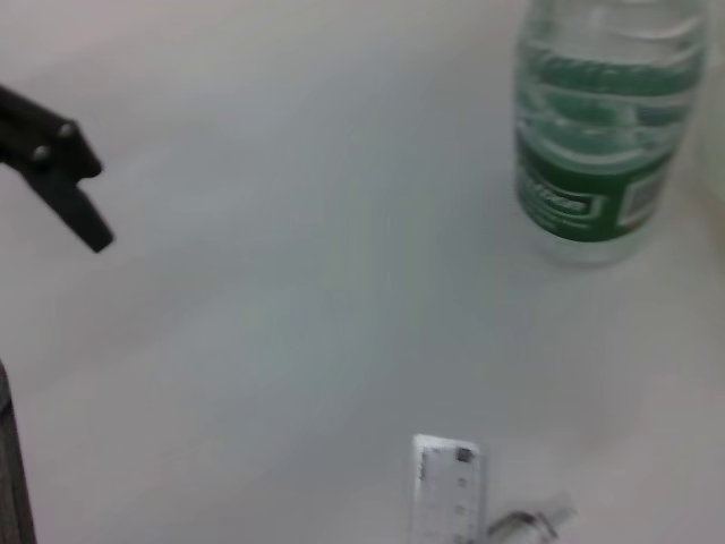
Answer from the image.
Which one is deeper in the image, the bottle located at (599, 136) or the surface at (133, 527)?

The surface at (133, 527).

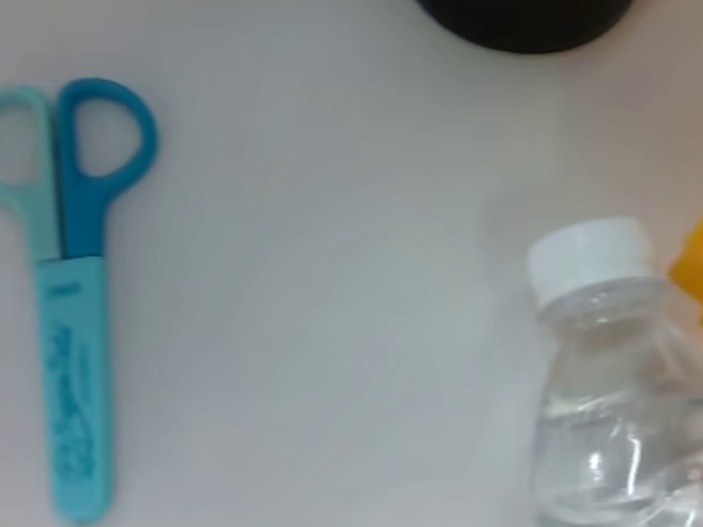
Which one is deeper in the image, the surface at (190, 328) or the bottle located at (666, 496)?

The surface at (190, 328).

